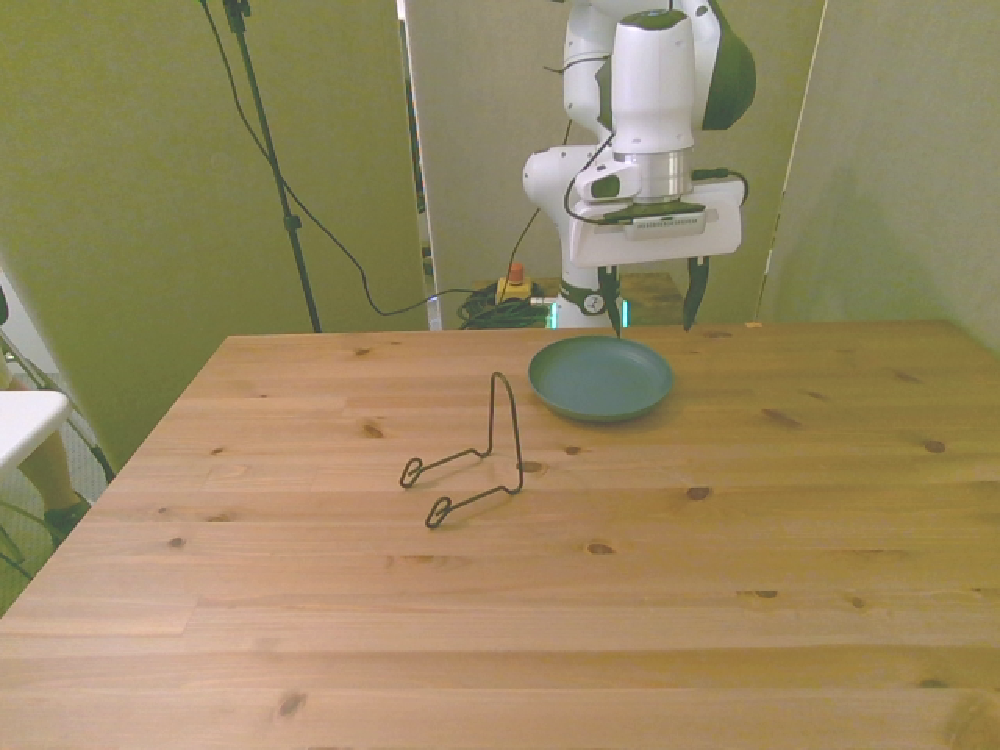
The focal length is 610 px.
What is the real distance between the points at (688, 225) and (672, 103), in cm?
13.7
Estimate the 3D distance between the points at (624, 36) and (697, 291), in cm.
29.2
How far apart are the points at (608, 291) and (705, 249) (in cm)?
11.9
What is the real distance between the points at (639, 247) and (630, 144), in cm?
11.6
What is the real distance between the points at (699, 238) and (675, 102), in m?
0.15
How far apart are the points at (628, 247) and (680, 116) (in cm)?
14.7
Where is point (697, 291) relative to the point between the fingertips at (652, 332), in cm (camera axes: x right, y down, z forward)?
4.5, -4.6, -3.6
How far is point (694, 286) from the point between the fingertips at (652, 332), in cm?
7.6
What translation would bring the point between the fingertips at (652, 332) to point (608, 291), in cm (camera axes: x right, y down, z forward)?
-6.2, -4.6, -3.6
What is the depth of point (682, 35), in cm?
59.3
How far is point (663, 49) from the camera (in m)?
0.59
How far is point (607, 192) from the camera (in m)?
0.66
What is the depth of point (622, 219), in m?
0.69
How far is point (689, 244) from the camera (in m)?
0.70
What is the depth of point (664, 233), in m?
0.70
